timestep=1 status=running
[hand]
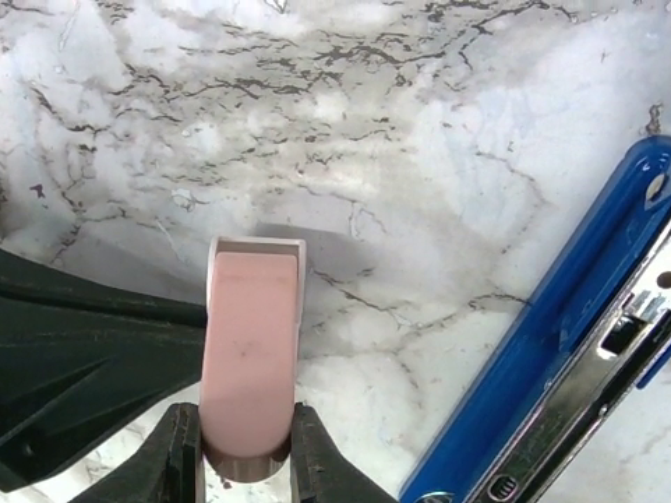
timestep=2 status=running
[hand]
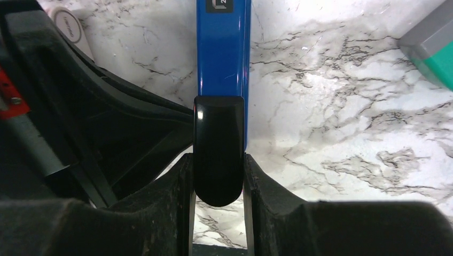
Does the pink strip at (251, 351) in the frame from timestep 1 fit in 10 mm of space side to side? no
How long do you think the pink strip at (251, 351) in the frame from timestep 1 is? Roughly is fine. 62 mm
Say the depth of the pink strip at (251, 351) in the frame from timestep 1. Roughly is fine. 144 mm
